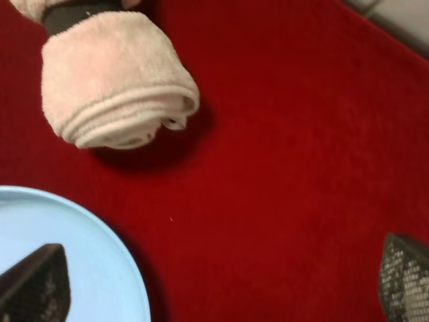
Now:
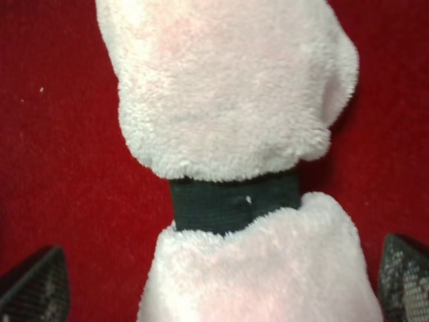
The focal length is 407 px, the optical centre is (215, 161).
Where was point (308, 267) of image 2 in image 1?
[124, 33]
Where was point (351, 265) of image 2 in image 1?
[155, 38]
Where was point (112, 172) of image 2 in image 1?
[14, 54]
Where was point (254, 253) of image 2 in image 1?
[91, 28]
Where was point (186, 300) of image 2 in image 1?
[60, 65]
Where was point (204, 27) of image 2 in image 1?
out of view
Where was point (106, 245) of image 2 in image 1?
[21, 104]
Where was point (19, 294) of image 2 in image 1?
on the gripper
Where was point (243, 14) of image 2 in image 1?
out of view
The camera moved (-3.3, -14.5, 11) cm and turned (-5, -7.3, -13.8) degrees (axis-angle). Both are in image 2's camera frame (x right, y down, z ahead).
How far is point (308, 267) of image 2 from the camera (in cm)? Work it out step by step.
Same point in image 1: (124, 33)
Lens distortion: small
Without the rotation = (124, 33) rotated by (5, 7.3, 13.8) degrees = (212, -17)
Shift in y = -17 − 267 = -284 px
Pixels from centre = -17 − 161 = -178 px
Depth = (focal length × move down − pixels from centre × move ahead) ÷ shift = (407 × (-14.5) − (-178) × 11) ÷ (-284) = (-5901.5 − (-1958)) ÷ (-284) = -3943.5 ÷ (-284) = 13.9 cm
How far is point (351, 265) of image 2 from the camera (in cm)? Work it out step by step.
Same point in image 1: (155, 38)
Lens distortion: small
Without the rotation = (155, 38) rotated by (5, 7.3, 13.8) degrees = (242, -6)
Shift in y = -6 − 265 = -271 px
Pixels from centre = -6 − 161 = -167 px
Depth = (focal length × move down − pixels from centre × move ahead) ÷ shift = (407 × (-14.5) − (-167) × 11) ÷ (-271) = (-5901.5 − (-1837)) ÷ (-271) = -4064.5 ÷ (-271) = 15.0 cm
